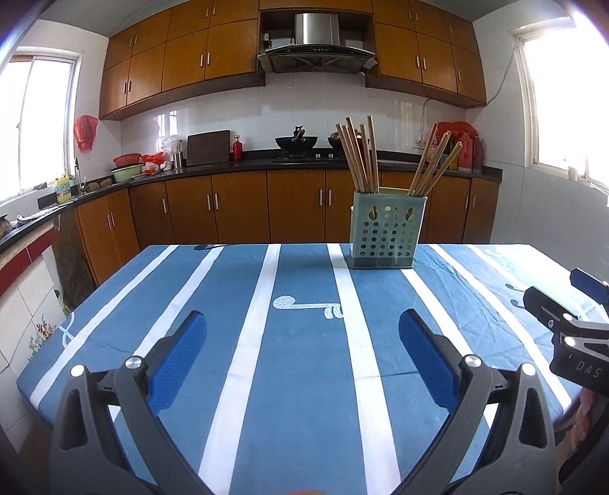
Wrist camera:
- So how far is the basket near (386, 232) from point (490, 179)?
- ~70.2 in.
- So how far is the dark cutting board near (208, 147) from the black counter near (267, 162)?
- ~27.2 in.
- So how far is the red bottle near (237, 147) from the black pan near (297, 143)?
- ~23.6 in.
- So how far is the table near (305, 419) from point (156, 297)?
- ~11.9 in.
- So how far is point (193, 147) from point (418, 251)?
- ~78.6 in.
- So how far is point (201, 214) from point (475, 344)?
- ~64.1 in.
